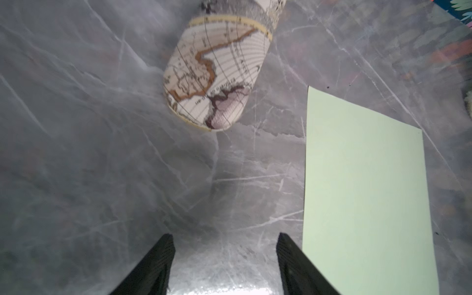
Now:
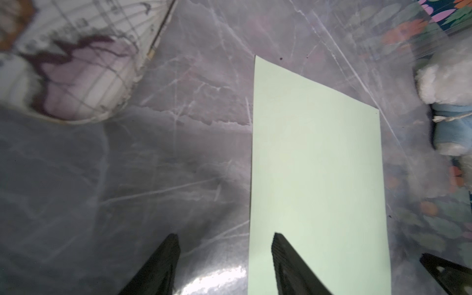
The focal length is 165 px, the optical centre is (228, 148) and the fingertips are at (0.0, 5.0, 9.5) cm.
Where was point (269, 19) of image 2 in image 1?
[318, 58]
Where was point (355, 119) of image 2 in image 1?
[398, 139]
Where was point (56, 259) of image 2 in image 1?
[192, 211]
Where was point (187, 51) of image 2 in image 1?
[262, 85]
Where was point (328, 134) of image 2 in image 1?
[369, 149]
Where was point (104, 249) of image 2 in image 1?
[214, 210]
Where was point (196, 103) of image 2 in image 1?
[267, 120]
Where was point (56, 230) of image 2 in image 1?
[192, 193]
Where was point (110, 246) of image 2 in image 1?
[217, 209]
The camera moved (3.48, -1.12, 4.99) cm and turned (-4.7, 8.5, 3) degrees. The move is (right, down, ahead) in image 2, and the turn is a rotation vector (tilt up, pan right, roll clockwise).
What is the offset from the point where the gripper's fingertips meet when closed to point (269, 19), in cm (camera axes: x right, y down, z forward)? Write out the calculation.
Same point in image 1: (318, 58)
Lens distortion: small
With the camera's turn undone = (318, 58) rotated by (4.7, -8.5, -3) degrees = (287, 42)
Shift in y = 42 - 19 = 23 px
Pixels from centre = 42 - 148 = -106 px
Depth = (focal length · move down - pixels from centre · move ahead) / shift = (165 · (-1.12) - (-106) · 4.99) / 23 = (-184.8 - (-528.94)) / 23 = 344.14 / 23 = 15.0 cm
Right of the camera ≈ 3.7 cm
Down from the camera ≈ -11.0 cm
Offset = (right, down, depth) - fingertips = (3.7, -11.0, 15.0) - (0.0, 5.0, 9.5) = (3.7, -16.0, 5.5) cm
If I closed now, would that point be between the fingertips? no
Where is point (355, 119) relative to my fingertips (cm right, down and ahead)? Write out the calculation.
Same point in image 1: (398, 139)
Lens distortion: small
With the camera's turn undone = (398, 139) rotated by (4.7, -8.5, -3) degrees = (354, 120)
Shift in x = 354 - 355 = -1 px, too small to triangulate
Depth by eye ≈ 19.9 cm
Right of the camera ≈ 15.4 cm
Down from the camera ≈ -3.2 cm
Offset = (right, down, depth) - fingertips = (15.4, -3.2, 19.9) - (0.0, 5.0, 9.5) = (15.4, -8.2, 10.4) cm
If I closed now, would that point be between the fingertips? no
